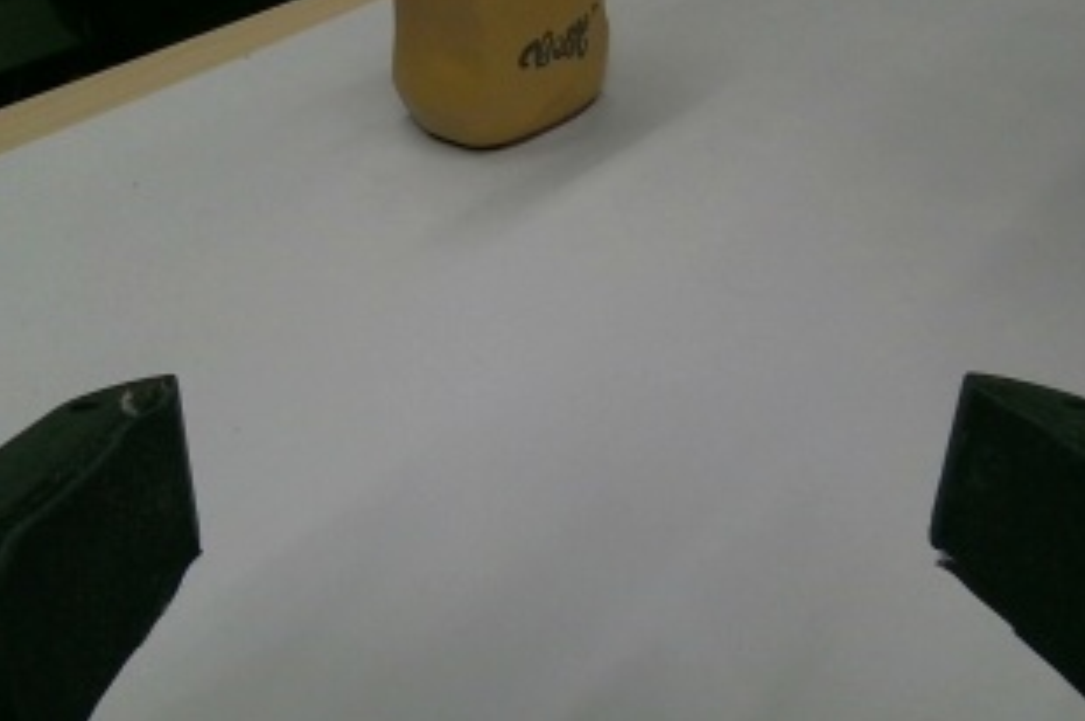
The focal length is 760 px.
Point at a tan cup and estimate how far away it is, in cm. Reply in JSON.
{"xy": [502, 40], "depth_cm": 25.8}
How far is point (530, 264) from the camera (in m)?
0.24
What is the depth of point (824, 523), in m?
0.17
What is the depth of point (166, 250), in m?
0.26
